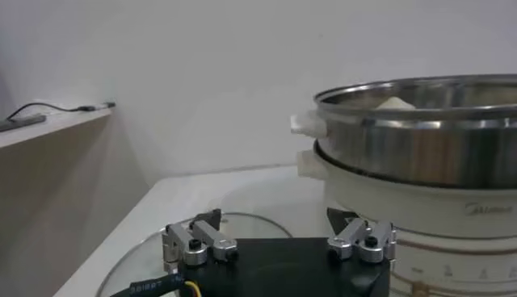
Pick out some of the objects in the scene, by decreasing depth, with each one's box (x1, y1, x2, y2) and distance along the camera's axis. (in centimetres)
- black power strip: [0, 114, 47, 132], 49.2 cm
- glass lid: [96, 211, 292, 297], 41.6 cm
- white electric cooker: [298, 150, 517, 296], 26.4 cm
- metal steamer pot: [292, 75, 517, 189], 22.5 cm

